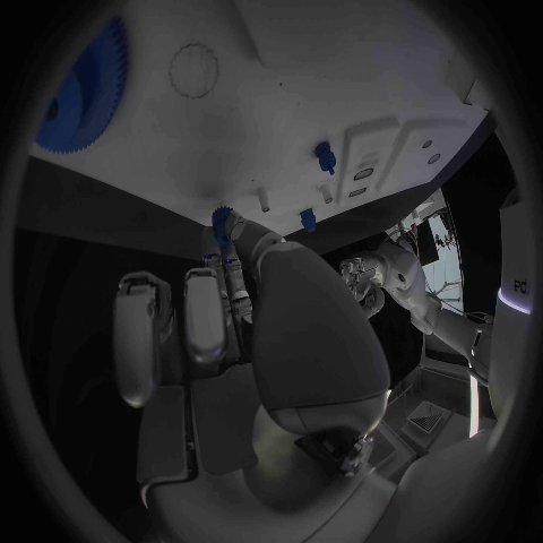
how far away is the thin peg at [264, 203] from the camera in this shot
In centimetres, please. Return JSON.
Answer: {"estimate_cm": 14.3}
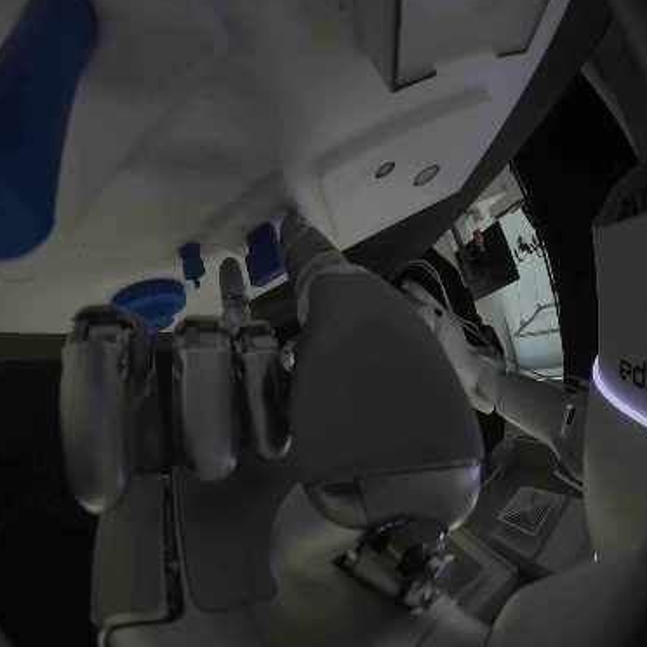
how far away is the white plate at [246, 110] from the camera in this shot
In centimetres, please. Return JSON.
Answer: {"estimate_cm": 6.5}
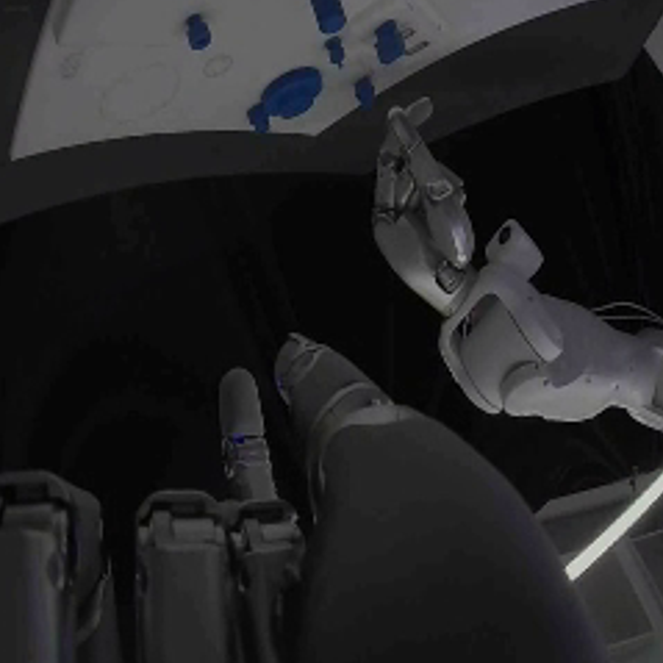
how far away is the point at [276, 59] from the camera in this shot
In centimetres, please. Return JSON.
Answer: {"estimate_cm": 30.5}
